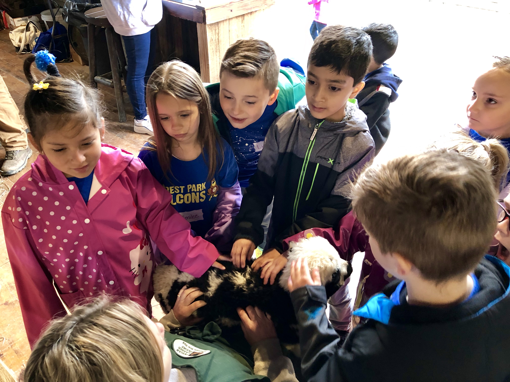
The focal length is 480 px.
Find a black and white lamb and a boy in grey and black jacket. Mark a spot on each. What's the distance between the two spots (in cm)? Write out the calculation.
Black and white lamb: pixel (252, 287), depth ~ 119.9 cm
Boy in grey and black jacket: pixel (309, 152), depth ~ 132.3 cm
Difference in the image plane ~ 38.5 cm
Depth difference = 132.3 - 119.9 = 12.4 cm
Straight-line distance = sqrt(difference in the image plane**2 + depth difference**2) = sqrt(38.5**2 + 12.4**2) = 40.4 cm
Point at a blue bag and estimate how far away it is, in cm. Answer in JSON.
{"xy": [54, 43], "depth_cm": 372.7}
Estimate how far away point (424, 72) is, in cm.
320.4
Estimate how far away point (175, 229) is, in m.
1.30
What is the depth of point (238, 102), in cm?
137.0
